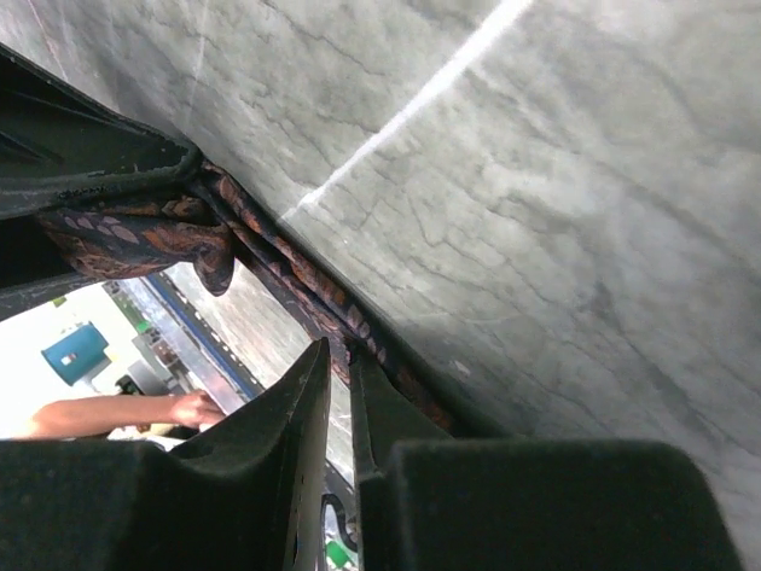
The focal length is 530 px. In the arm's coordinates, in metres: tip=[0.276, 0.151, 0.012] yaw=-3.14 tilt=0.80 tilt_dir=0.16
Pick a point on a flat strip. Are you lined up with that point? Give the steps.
Flat strip: at (311, 284)
Going straight down, the gripper lands at: (359, 337)
Gap right in the image ≈ -0.013 m
Gap up in the image ≈ 0.019 m
Image right, in the arm's axes = (cos(yaw), sin(yaw)) = (cos(-3.14), sin(-3.14)) = (-1.000, -0.002)
Image up, in the arm's axes = (-sin(yaw), cos(yaw)) = (0.002, -1.000)
Move = gap right × image right + gap up × image up = -0.013 × (-1.000, -0.002) + 0.019 × (0.002, -1.000) = (0.013, -0.019) m
Goal = tip + move = (0.276, 0.151) + (0.013, -0.019) = (0.289, 0.132) m
Length of the move = √(0.013² + (-0.019)²) = 0.023 m
Lined up (within 0.02 m)? 0.023 ≥ 0.02, so no
